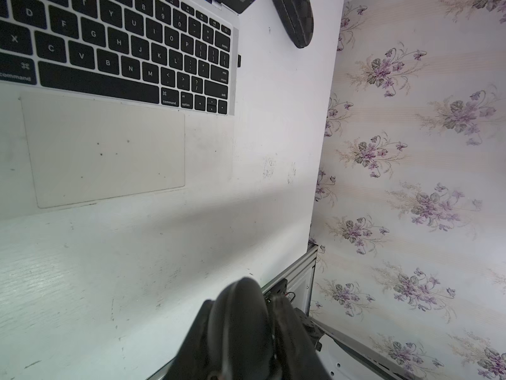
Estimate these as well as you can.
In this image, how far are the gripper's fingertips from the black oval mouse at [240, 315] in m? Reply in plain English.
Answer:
Approximately 0.016 meters.
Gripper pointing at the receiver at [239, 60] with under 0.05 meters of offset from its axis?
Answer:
No.
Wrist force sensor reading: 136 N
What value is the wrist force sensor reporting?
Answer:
136 N
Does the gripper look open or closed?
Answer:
It looks closed
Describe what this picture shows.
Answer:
A silver laptop with black keys sits on a white table next to a dark rounded object, with a floral-patterned surface to the right and the gripper at the bottom edge.
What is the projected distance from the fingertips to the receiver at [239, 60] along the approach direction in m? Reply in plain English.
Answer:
Around 0.291 meters to go.
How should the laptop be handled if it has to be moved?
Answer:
Gently, keeping it level
